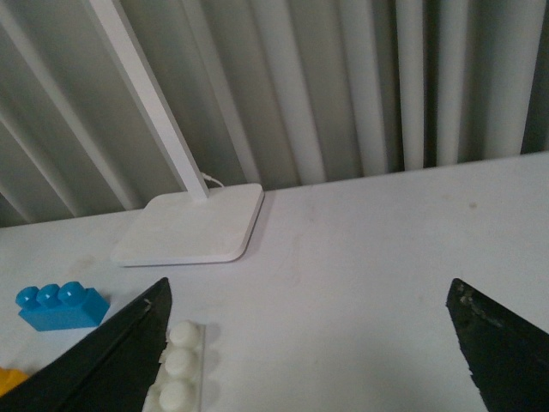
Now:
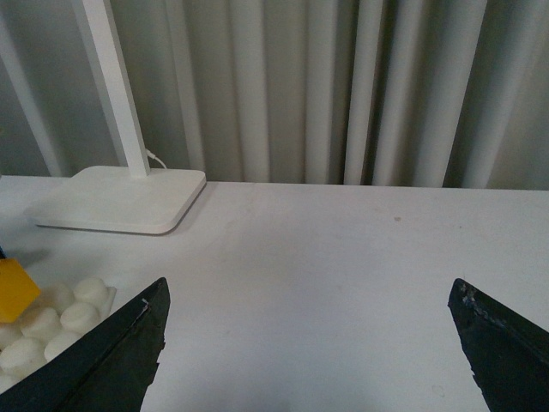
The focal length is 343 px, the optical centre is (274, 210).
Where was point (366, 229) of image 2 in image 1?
[439, 224]
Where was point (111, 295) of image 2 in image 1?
[201, 334]
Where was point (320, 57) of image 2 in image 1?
[359, 44]
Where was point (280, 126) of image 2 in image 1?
[327, 122]
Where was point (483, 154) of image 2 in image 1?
out of view
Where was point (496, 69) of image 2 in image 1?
out of view
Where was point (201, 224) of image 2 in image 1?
[268, 243]
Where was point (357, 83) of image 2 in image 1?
[405, 63]
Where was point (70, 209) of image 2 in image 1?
[148, 247]
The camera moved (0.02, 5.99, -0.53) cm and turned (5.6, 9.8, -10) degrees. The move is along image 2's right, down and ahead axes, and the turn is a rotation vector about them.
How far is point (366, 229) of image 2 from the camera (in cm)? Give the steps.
Same point in image 1: (439, 224)
Lens distortion: small
With the camera's turn undone = (439, 224) rotated by (-5.6, -9.8, 10) degrees = (366, 278)
Parallax in y = 278 − 229 = 49 px
Pixels from centre = 278 − 210 = 68 px
Depth = (focal length × move down − pixels from centre × move ahead) ÷ parallax = (343 × 5.99 − 68 × (-0.53)) ÷ 49 = (2054.57 − (-36.04)) ÷ 49 = 2090.61 ÷ 49 = 42.7 cm
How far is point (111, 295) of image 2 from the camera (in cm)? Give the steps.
Same point in image 1: (201, 334)
Lens distortion: small
With the camera's turn undone = (201, 334) rotated by (-5.6, -9.8, 10) degrees = (106, 360)
Parallax in y = 360 − 295 = 65 px
Pixels from centre = 360 − 210 = 150 px
Depth = (focal length × move down − pixels from centre × move ahead) ÷ parallax = (343 × 5.99 − 150 × (-0.53)) ÷ 65 = (2054.57 − (-79.5)) ÷ 65 = 2134.07 ÷ 65 = 32.8 cm
